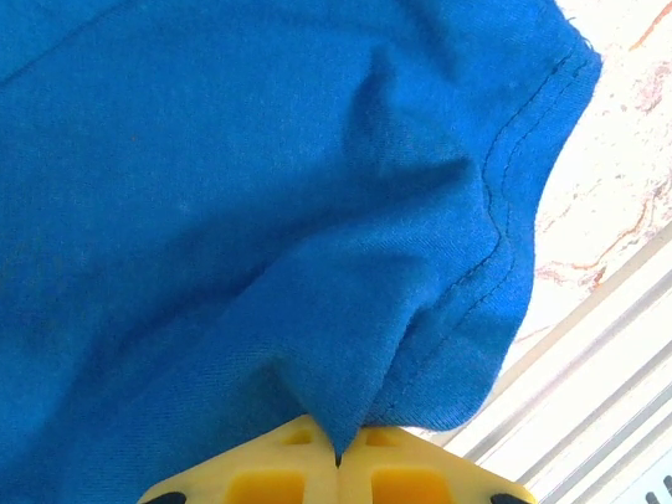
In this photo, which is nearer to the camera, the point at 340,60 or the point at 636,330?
the point at 340,60

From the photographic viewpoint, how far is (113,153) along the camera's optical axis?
112mm

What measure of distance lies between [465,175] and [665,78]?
0.086 metres

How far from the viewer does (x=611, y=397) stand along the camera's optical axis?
19.0cm

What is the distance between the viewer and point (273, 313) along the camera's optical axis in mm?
106

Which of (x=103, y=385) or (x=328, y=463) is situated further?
(x=103, y=385)

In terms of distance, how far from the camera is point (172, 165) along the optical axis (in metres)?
0.115

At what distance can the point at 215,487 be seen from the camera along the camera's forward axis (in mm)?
64

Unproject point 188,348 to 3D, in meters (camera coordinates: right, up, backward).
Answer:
(-0.037, -0.024, -0.121)

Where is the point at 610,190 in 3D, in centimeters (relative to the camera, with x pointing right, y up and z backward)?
(9.0, 2.0, -16.0)

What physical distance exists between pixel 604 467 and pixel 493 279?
0.134 meters

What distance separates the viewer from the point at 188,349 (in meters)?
0.120

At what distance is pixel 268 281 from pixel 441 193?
0.047 metres

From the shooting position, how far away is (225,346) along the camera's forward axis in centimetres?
10.7

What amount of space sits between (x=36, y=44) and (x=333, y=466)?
104 mm

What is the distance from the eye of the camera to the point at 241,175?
0.119 metres

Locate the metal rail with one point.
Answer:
[622, 385]

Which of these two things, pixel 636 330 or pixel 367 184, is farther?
pixel 636 330
